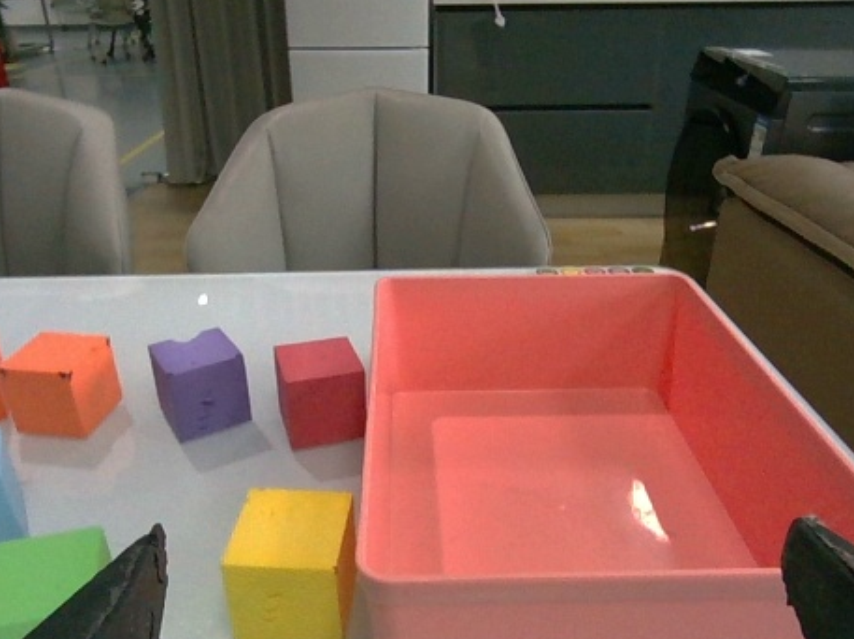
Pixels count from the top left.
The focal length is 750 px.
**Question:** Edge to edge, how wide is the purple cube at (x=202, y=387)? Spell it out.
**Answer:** seven centimetres

